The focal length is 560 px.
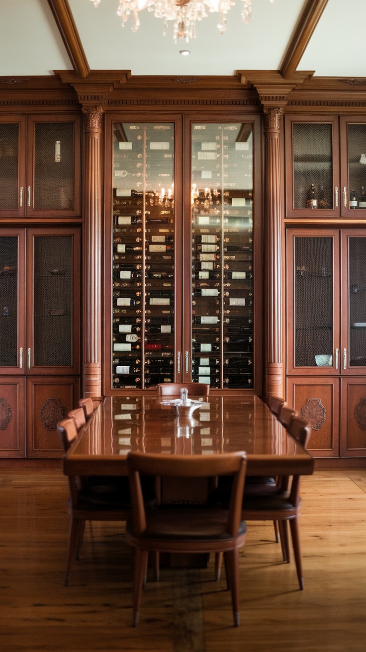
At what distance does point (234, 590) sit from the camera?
226 centimetres

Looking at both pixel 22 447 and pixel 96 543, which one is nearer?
pixel 96 543

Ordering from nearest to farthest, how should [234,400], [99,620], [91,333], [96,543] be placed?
1. [99,620]
2. [96,543]
3. [234,400]
4. [91,333]

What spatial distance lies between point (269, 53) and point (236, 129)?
725mm

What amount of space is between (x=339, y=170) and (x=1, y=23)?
9.81 ft

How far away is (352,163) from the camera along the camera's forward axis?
5.05m

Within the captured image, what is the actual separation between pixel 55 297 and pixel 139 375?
103 centimetres

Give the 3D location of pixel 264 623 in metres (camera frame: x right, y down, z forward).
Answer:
(0.35, 1.26, 2.36)

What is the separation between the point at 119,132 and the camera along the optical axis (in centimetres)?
497

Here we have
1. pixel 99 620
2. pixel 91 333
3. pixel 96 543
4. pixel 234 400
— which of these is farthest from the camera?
pixel 91 333

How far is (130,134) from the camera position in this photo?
498 cm

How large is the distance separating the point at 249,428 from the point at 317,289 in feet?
8.25

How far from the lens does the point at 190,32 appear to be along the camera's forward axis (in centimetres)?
315

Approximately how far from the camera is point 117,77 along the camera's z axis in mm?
4734

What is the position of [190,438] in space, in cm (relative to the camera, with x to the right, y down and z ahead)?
(3, 53, 260)

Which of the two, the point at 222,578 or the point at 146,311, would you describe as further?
the point at 146,311

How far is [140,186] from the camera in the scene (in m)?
4.97

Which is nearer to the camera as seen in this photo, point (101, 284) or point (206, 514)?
point (206, 514)

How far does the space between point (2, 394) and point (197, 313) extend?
1.89 m

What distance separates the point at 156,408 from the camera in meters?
3.49

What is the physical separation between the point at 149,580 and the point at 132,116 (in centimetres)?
383

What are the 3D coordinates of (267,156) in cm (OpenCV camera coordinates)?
(74, -148, 487)

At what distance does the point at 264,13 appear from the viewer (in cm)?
383
